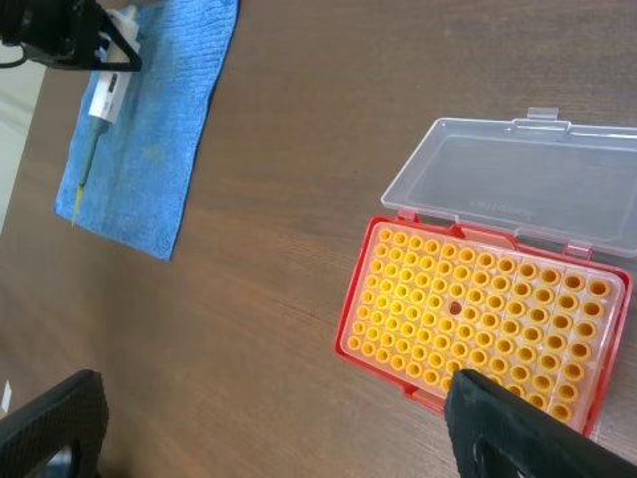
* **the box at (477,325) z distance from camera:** 218mm
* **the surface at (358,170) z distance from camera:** 337mm
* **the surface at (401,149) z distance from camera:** 320mm
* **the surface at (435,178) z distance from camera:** 302mm
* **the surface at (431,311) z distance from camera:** 230mm
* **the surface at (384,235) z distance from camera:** 250mm
